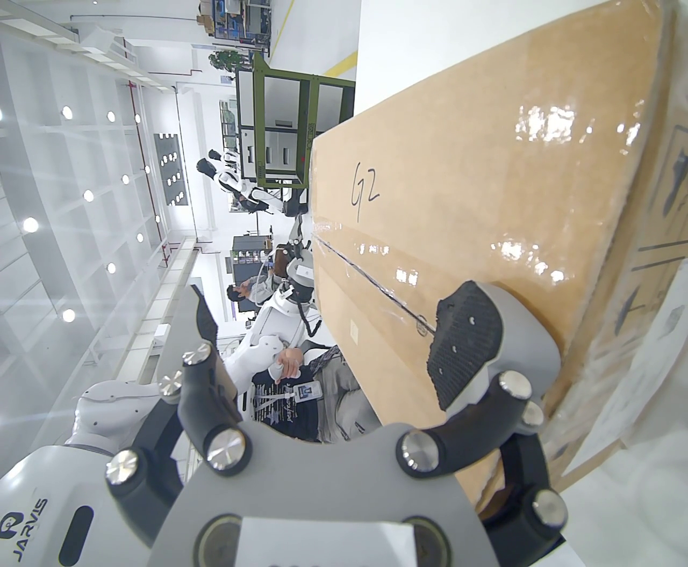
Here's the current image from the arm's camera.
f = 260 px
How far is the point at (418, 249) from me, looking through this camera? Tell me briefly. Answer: Approximately 128 millimetres.
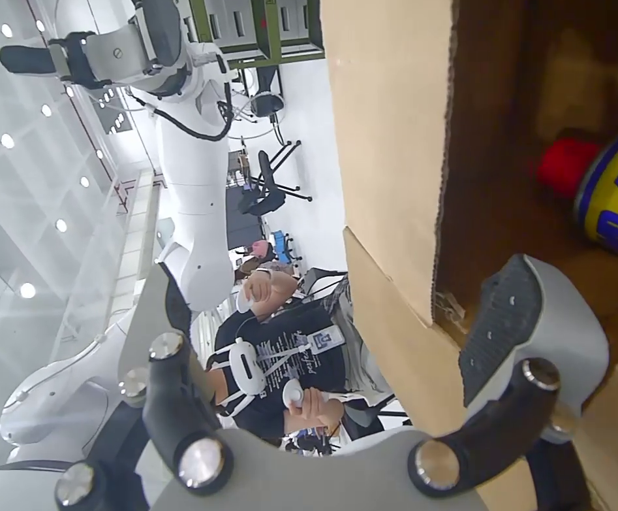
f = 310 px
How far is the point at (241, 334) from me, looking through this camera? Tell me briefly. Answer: Approximately 1066 millimetres.
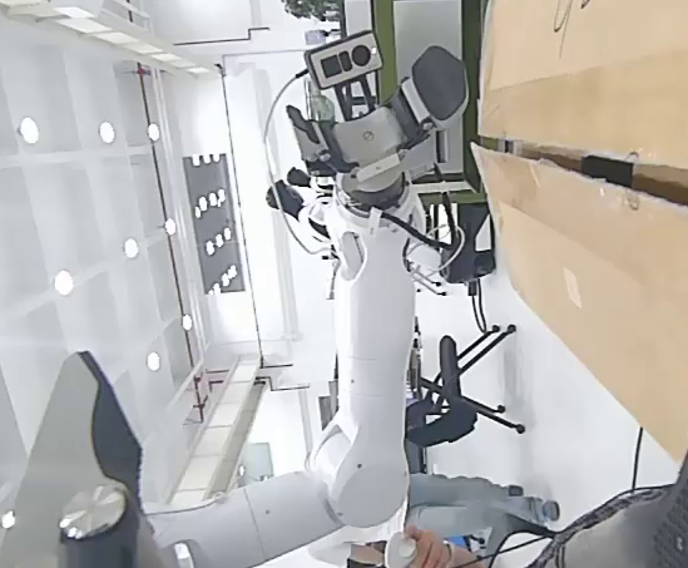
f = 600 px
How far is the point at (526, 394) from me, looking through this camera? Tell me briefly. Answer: Approximately 2998 millimetres.
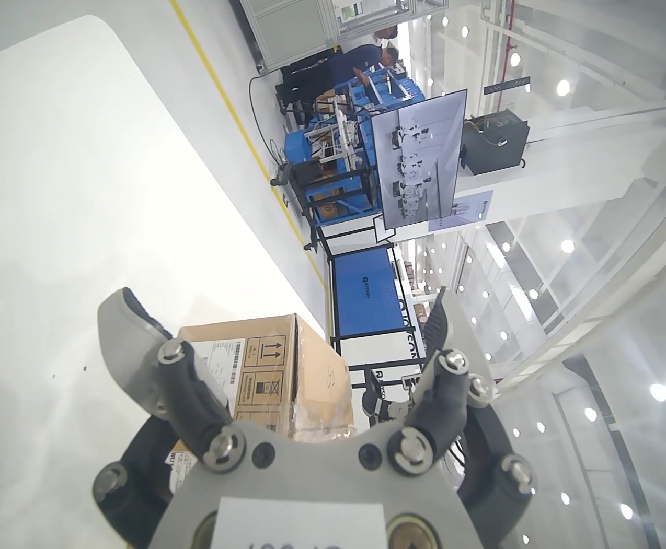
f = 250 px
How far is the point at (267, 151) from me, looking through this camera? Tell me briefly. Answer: Approximately 2546 millimetres.
